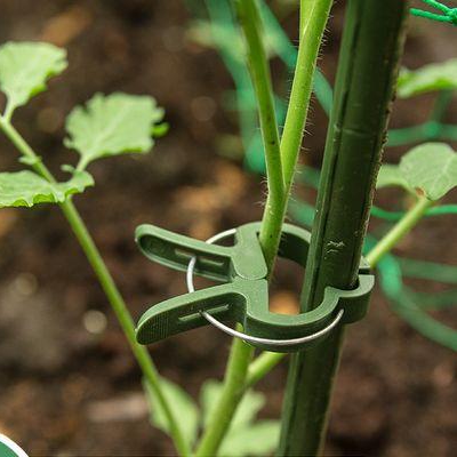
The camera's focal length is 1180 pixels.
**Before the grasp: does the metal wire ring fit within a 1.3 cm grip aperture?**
nope

